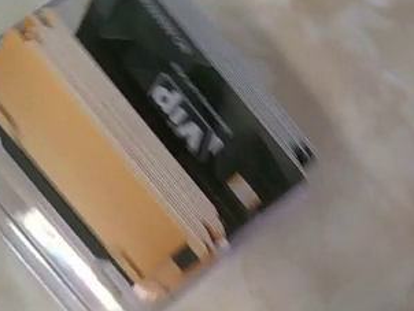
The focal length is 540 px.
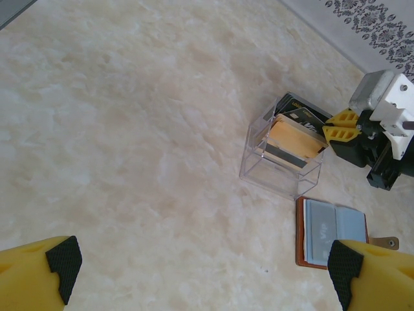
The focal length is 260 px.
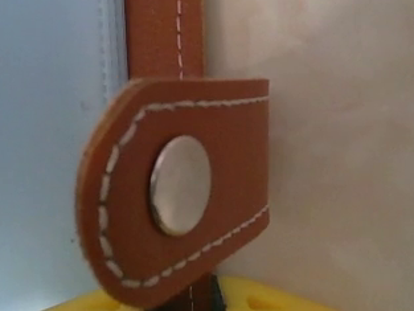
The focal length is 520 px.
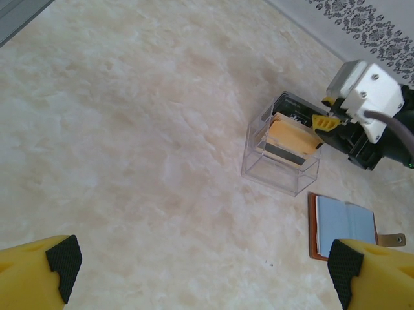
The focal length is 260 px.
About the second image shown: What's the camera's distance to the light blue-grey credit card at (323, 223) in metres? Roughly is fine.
0.40 meters.
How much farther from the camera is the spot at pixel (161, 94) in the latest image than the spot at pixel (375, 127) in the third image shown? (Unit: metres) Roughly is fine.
0.29 meters.
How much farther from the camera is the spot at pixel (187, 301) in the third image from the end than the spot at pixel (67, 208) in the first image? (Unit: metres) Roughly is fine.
0.10 meters.
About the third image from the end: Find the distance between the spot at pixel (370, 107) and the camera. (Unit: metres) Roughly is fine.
0.24 meters.
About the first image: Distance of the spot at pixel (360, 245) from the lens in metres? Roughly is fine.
0.25 meters.
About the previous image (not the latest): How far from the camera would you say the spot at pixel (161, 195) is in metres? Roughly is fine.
0.06 meters.
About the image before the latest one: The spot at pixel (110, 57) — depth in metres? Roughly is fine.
0.08 meters.
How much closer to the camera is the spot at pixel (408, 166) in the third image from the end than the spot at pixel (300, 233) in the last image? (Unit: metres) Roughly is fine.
0.13 meters.
